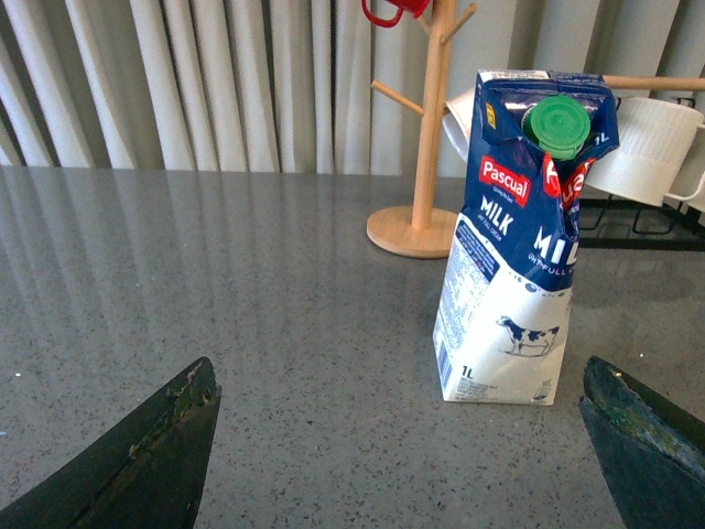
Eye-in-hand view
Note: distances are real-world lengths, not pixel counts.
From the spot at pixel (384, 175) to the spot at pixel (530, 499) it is 0.589 meters.
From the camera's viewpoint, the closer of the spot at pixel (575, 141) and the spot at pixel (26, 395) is the spot at pixel (575, 141).
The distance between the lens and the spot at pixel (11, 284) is 0.411 meters.
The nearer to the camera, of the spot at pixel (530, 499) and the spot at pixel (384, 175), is the spot at pixel (530, 499).
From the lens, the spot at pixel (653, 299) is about 0.422 meters away.
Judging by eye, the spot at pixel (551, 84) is 0.227 meters from the camera.
